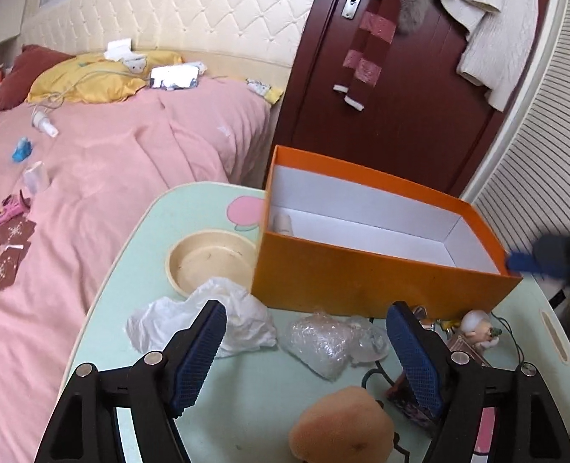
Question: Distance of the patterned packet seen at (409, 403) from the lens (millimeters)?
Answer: 124 millimeters

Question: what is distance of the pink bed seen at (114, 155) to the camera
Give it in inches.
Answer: 14.0 inches

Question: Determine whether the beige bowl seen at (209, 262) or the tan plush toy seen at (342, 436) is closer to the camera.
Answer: the tan plush toy

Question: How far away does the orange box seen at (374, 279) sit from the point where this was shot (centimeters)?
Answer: 15.5 centimeters

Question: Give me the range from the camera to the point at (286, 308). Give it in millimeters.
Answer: 178 millimeters

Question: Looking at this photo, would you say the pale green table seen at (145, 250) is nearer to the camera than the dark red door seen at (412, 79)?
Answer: yes

